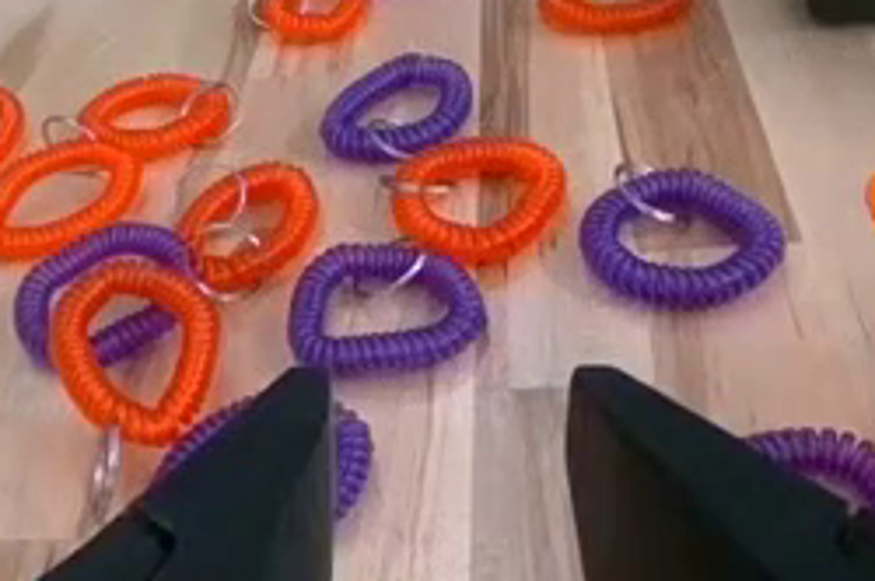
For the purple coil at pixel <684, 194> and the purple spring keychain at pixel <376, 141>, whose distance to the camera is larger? purple spring keychain
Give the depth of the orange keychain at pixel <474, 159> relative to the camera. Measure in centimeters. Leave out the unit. 35.0
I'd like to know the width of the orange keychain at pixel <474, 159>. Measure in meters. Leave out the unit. 0.049
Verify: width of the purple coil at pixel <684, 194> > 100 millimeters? No.
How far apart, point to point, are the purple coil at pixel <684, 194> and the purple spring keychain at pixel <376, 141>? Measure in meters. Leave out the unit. 0.102
